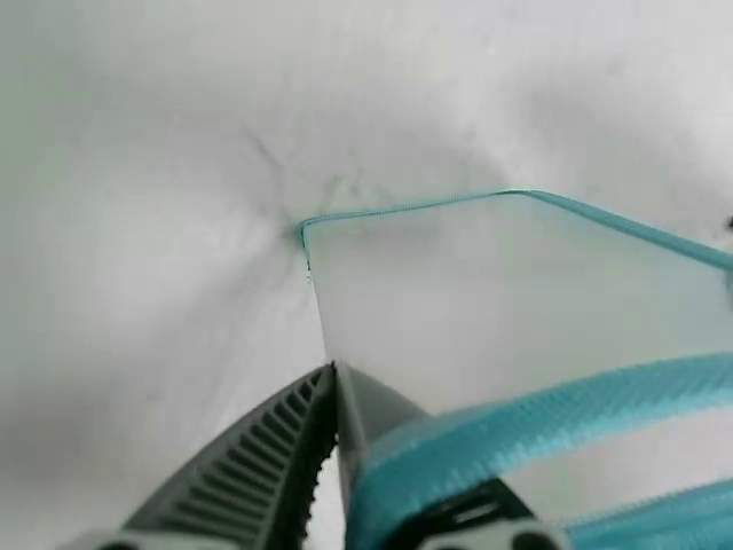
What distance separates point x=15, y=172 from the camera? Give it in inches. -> 10.5
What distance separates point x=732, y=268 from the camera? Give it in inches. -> 10.4
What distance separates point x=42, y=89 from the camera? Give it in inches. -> 10.4
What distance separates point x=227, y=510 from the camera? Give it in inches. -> 3.3
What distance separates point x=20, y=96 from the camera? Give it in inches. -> 10.4
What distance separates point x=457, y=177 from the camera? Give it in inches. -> 10.8
